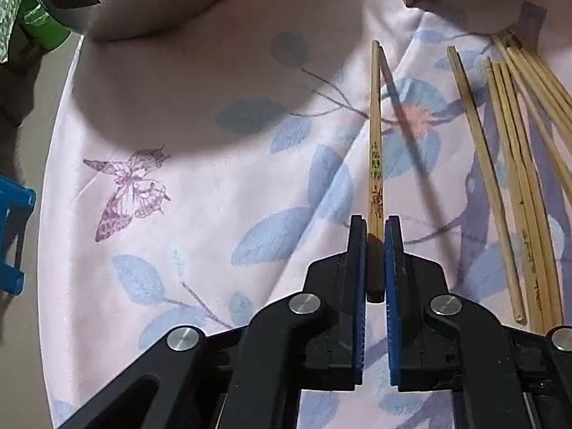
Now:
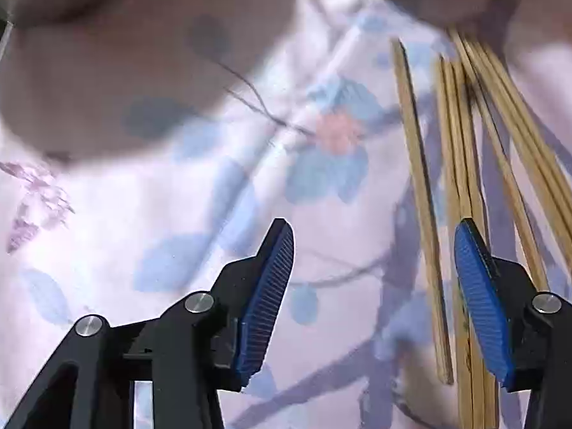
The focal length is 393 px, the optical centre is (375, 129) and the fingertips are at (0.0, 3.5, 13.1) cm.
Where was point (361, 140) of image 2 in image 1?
[433, 126]
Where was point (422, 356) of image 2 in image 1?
[499, 298]
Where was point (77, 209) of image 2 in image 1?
[174, 197]
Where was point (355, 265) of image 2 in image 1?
[437, 225]
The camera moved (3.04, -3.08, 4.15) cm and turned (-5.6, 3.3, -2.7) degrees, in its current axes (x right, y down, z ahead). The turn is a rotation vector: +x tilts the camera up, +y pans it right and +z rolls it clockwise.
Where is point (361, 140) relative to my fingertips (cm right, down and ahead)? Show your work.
Same point in image 1: (433, 126)
Lens distortion: small
Without the rotation = (433, 126) rotated by (5.6, -3.3, 2.7) degrees = (411, 90)
Shift in x = 411 − 361 = 50 px
Pixels from centre = 411 − 375 = 36 px
Depth = (focal length × move right − pixels from centre × move ahead) / shift = (393 × 3.04 − 36 × 4.15) / 50 = (1194.72 − 149.4) / 50 = 1045.32 / 50 = 20.9 cm
Right of the camera = (x − centre x) × depth / focal length = (361 − 375) × 20.9 / 393 = -0.7 cm
Down from the camera = (y − centre y) × depth / focal length = (140 − 129) × 20.9 / 393 = 0.6 cm
Offset = (right, down, depth) − fingertips = (-0.7, 0.6, 20.9) − (0.0, 3.5, 13.1) = (-0.7, -2.9, 7.8) cm
Would the fingertips close on that exact spot? no
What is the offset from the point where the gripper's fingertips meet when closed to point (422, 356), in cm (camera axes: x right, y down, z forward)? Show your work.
Same point in image 1: (499, 298)
Lens distortion: too large to triangulate
Estimated depth ≈ 16.3 cm
Right of the camera ≈ 2.2 cm
Down from the camera ≈ 10.7 cm
Offset = (right, down, depth) − fingertips = (2.2, 10.7, 16.3) − (0.0, 3.5, 13.1) = (2.2, 7.2, 3.2) cm
Would the fingertips close on that exact spot? no
